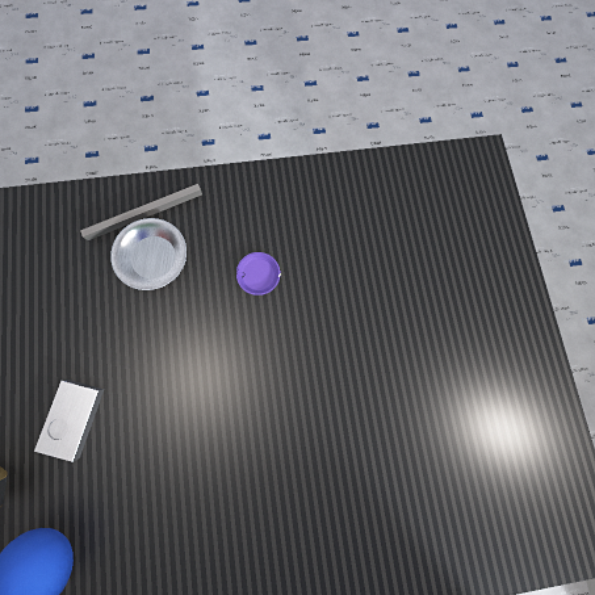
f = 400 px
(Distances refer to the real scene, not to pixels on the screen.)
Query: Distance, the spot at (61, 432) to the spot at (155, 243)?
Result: 8.8 inches
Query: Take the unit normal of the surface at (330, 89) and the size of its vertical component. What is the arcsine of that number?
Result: 90°
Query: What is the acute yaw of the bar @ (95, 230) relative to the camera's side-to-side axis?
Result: 25°
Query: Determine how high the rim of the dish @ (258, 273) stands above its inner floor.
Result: 0.3 inches
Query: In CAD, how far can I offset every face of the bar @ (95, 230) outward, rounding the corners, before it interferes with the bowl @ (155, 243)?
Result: 0.4 inches
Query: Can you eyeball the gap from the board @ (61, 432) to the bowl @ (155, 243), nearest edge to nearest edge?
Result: 4.5 inches
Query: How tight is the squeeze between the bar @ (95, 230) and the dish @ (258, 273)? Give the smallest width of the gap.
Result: 3.9 inches
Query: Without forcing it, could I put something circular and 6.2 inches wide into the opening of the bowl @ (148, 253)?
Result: no
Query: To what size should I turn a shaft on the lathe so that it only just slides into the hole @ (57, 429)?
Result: 0.8 inches
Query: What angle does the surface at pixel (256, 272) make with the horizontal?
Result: 0°
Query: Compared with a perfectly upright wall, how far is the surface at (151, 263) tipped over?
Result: 90°
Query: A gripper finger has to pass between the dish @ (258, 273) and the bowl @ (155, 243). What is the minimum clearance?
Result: 2.3 inches
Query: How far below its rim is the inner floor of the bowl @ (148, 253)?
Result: 0.7 inches
